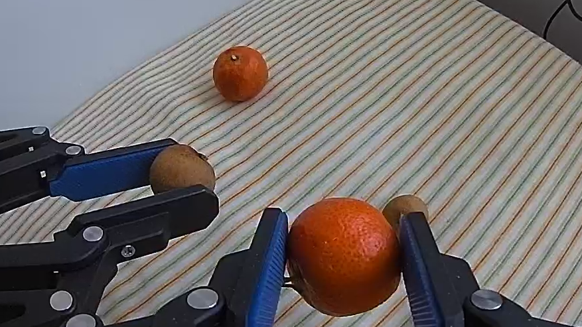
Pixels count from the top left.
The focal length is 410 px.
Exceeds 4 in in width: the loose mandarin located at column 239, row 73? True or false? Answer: false
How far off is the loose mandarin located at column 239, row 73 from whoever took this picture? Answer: 268 mm
